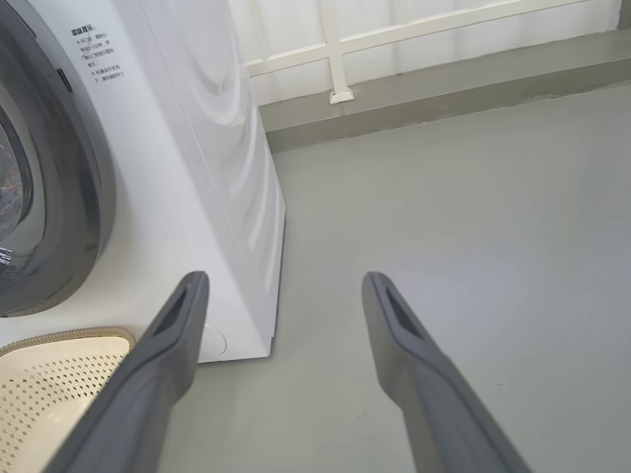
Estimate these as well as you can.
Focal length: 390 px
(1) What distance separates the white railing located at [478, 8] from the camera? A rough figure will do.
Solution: approximately 1064 mm
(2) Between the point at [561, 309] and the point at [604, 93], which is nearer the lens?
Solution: the point at [561, 309]
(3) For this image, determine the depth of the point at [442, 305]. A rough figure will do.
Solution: approximately 622 mm
